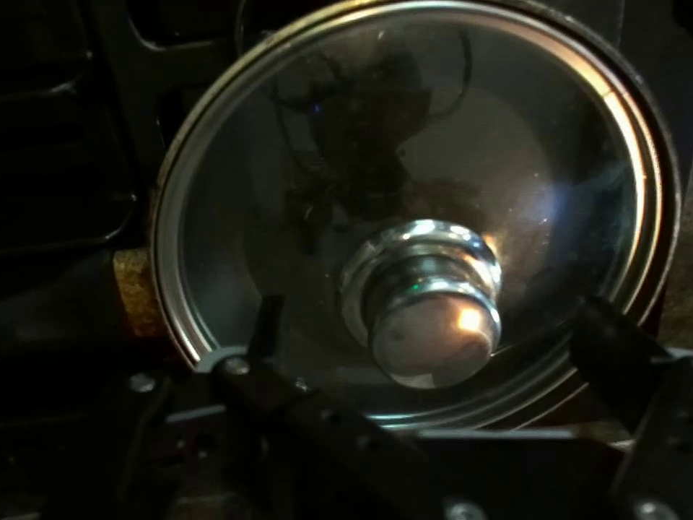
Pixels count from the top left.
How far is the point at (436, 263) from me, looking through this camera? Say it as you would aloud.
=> eighteen centimetres
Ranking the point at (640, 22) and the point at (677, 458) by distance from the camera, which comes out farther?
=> the point at (640, 22)
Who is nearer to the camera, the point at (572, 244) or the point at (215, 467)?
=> the point at (215, 467)
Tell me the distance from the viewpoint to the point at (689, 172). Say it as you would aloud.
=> thirty centimetres
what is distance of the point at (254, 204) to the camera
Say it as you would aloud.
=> twenty centimetres
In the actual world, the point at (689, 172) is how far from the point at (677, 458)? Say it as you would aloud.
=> twenty-seven centimetres
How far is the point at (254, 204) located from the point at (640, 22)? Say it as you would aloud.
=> twenty-one centimetres
